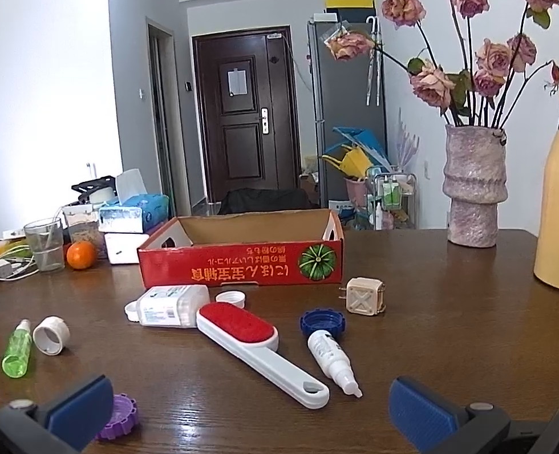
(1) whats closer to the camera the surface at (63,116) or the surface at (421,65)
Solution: the surface at (421,65)
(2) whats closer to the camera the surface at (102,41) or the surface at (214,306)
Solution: the surface at (214,306)
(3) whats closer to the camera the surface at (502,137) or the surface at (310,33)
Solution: the surface at (502,137)
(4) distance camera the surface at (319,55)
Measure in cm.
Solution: about 317 cm
